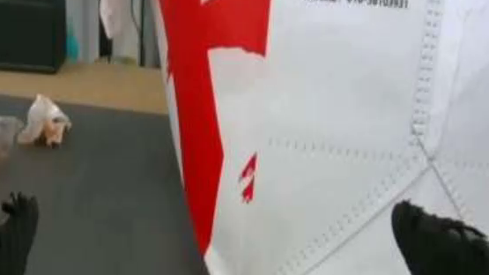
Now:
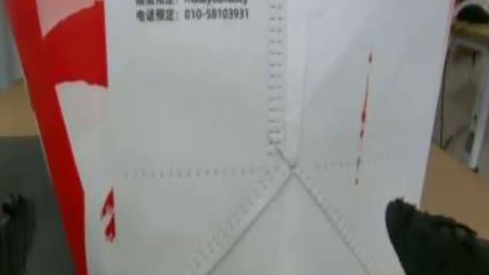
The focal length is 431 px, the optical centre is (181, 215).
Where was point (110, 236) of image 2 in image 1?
[247, 198]
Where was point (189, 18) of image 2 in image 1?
[351, 1]
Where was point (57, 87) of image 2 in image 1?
[210, 52]
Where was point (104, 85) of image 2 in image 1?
[262, 54]
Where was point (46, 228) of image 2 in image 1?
[148, 194]
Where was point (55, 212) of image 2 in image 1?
[155, 181]
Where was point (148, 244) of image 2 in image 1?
[281, 212]
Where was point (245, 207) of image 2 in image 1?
[378, 191]
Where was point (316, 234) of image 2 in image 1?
hidden
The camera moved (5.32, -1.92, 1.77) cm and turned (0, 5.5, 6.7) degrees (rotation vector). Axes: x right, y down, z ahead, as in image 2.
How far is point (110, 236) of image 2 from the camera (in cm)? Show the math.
Same point in image 1: (247, 198)
Lens distortion: small
Without the rotation = (247, 198) rotated by (0, -5.5, -6.7) degrees = (203, 193)
Parallax in x = 203 - 110 = 93 px
Pixels from centre = 203 - 181 = 22 px
Depth = (focal length · move right - pixels from centre · move ahead) / parallax = (431 · 5.32 - 22 · 1.77) / 93 = (2292.92 - 38.94) / 93 = 2253.98 / 93 = 24.2 cm
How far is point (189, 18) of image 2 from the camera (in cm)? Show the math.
Same point in image 1: (351, 1)
Lens distortion: small, but non-square pixels can throw off triangulation
Depth by eye ≈ 21.3 cm
